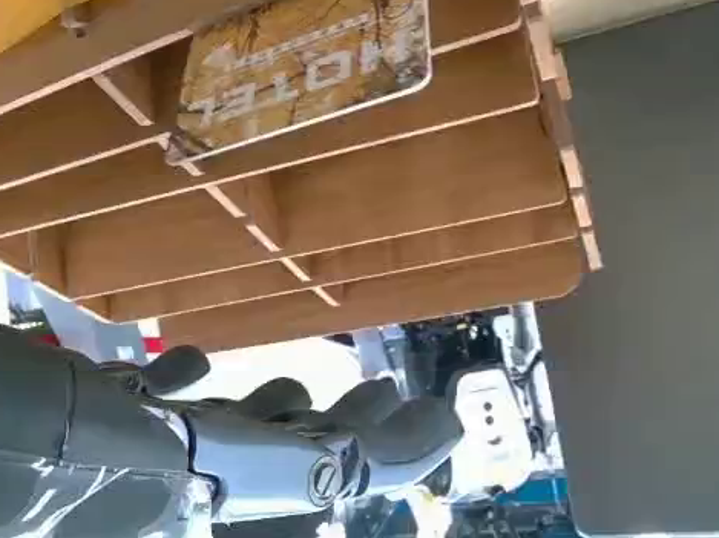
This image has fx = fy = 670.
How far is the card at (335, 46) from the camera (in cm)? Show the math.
Real span ~ 5.3 cm
Edge pixels: (176, 112), (426, 10)
Span in pixels = sqrt((426 - 176)**2 + (112 - 10)**2) = 270 px
Depth = focal length * real span / span in pixels = 670 * 5.3 / 270 = 13.2 cm
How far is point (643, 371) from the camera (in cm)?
25.7
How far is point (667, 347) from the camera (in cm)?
25.8
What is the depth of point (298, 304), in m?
0.291
